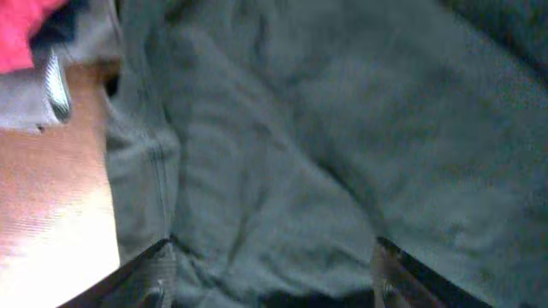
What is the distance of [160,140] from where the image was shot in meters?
0.20

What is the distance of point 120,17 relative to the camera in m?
0.17

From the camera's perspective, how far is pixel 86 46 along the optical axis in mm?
166

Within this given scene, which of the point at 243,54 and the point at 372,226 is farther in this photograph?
the point at 372,226

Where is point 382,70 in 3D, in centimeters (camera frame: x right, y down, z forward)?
(7.6, -6.0, 19.6)

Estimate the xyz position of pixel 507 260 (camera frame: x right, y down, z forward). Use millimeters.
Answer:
(212, 97, 252)

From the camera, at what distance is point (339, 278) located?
245mm

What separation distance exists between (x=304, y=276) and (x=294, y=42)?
191 mm

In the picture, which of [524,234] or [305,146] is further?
[524,234]

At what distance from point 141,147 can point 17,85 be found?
0.07 metres

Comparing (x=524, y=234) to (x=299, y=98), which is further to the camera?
(x=524, y=234)

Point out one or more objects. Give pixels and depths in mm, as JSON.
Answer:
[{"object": "wrinkled shirt", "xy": [325, 146], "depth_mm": 210}, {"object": "red garment", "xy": [21, 31], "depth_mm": 133}]

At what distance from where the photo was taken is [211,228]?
224 mm

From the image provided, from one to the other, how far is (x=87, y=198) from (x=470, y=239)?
1.050ft

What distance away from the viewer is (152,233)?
22.2cm

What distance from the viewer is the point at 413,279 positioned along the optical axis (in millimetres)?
67

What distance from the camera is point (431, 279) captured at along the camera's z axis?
2.56 inches

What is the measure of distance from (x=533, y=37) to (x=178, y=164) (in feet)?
0.89
